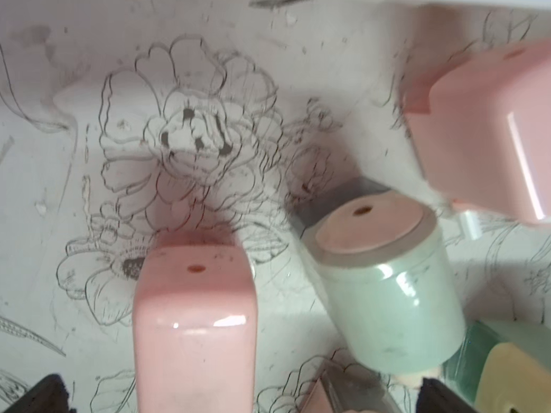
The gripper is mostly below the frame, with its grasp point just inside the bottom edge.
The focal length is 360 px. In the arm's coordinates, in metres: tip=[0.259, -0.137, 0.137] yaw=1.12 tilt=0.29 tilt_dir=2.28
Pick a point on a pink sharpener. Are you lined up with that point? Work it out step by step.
Pink sharpener: at (195, 341)
Spot straight below the gripper: (227, 296)
Error right in the picture ≈ -0.014 m
Error up in the picture ≈ -0.017 m
Picture right, in the arm's axes = (cos(yaw), sin(yaw)) = (cos(1.12), sin(1.12)) = (0.436, 0.900)
Picture up, in the arm's axes = (-sin(yaw), cos(yaw)) = (-0.900, 0.436)
Move = error right × picture right + error up × picture up = -0.014 × (0.436, 0.900) + (-0.017) × (-0.900, 0.436) = (0.009, -0.020) m
New position = tip + move = (0.259, -0.137) + (0.009, -0.020) = (0.268, -0.157) m
Distance to move = √(0.009² + (-0.020)²) = 0.022 m
Lined up (within 0.02 m)? 0.022 ≥ 0.02, so no
